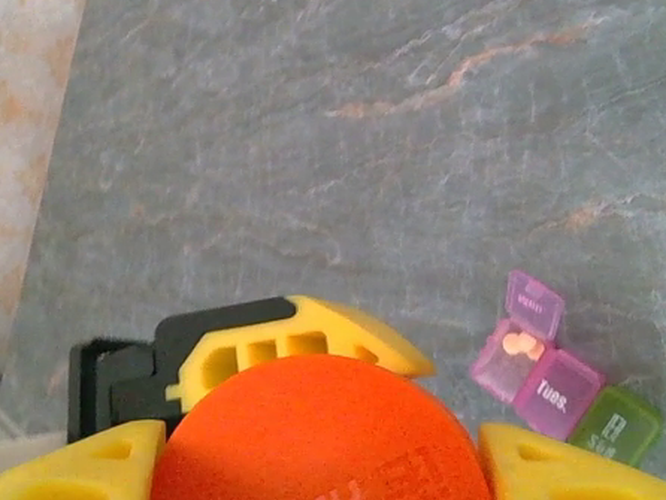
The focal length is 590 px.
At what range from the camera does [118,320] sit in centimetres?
53.1

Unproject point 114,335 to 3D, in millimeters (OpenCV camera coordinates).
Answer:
(-200, 78, 534)

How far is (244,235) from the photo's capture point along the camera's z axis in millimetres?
445

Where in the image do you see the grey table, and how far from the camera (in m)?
(445, 61), 0.354 m

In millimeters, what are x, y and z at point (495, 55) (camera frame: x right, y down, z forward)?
(94, -113, 336)

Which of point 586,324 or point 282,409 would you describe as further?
point 586,324

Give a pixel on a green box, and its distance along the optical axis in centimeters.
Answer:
(624, 426), 26.4 centimeters

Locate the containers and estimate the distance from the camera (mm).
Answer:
(565, 382), 282 mm

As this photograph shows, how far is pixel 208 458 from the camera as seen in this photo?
0.255 ft

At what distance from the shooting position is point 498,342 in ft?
1.017

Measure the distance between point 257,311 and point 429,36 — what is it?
27.0 centimetres

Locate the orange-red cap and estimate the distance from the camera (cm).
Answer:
(323, 487), 7.3 cm

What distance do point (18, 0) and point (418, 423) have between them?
713 millimetres

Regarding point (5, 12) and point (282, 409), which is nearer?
point (282, 409)

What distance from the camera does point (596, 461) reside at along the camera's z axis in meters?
0.076

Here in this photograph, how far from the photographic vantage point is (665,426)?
10.82 inches

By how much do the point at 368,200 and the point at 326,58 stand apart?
110 millimetres

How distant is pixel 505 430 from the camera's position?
3.31 inches

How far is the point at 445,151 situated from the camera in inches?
13.81

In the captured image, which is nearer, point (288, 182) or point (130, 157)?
point (288, 182)

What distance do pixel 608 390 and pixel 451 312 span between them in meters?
0.096

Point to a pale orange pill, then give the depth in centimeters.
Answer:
[523, 348], 30.2 centimeters
